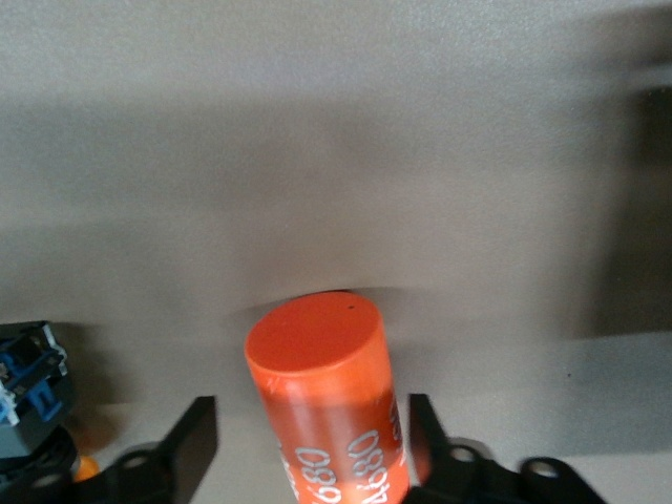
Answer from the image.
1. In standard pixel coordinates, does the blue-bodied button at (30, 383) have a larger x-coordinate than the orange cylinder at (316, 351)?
no
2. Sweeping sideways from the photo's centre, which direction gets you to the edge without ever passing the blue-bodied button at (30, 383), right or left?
right
